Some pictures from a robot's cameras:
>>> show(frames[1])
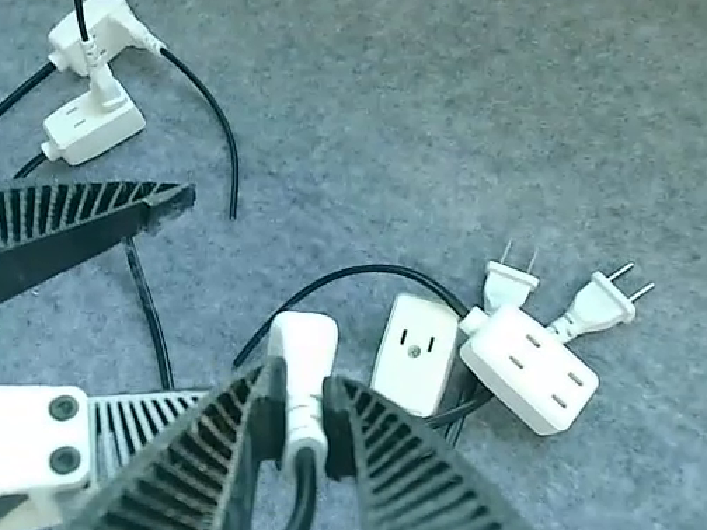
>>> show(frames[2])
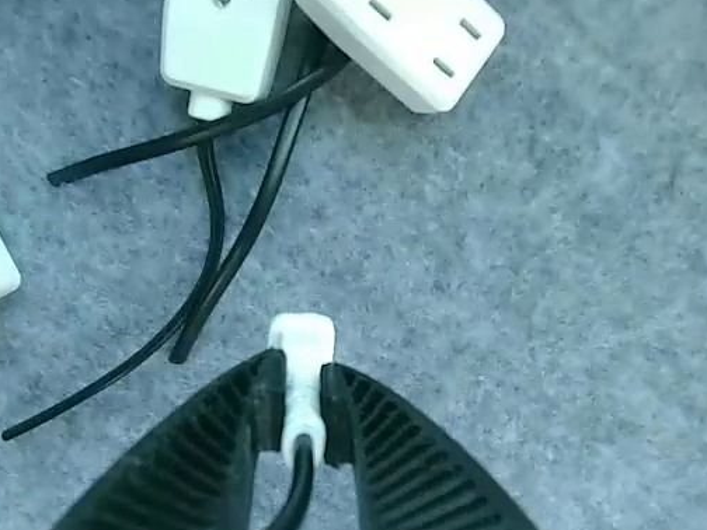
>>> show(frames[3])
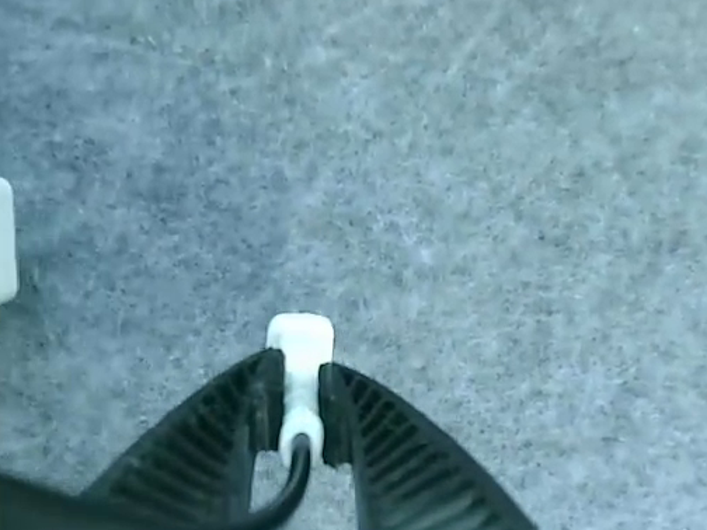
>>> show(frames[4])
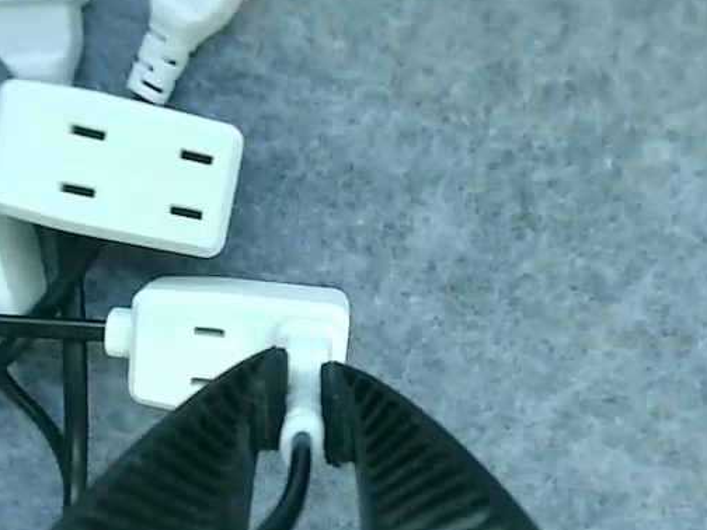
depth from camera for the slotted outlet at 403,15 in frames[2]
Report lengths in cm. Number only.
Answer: 15.9
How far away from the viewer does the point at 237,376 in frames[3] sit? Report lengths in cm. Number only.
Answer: 12.0
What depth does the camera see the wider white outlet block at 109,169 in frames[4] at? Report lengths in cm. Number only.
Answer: 13.0
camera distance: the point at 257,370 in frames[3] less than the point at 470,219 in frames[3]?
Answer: Yep.
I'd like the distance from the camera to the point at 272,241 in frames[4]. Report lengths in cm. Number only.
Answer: 15.5
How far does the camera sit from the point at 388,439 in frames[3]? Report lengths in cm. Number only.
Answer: 10.6
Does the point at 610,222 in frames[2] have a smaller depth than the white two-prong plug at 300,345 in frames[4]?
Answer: Nope.
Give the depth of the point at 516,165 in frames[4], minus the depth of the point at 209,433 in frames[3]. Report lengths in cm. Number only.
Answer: 4.5
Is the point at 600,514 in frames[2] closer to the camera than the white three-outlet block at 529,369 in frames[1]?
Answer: Yep.
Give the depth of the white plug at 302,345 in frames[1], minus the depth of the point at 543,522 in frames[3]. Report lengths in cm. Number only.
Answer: -3.4
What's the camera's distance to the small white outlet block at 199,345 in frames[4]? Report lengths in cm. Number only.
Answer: 14.2
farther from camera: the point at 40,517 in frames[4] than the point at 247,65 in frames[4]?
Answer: Yep.
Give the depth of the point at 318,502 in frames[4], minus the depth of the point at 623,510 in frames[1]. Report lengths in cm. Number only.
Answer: -7.7
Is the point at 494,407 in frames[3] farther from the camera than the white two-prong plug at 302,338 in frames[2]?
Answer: Yep.
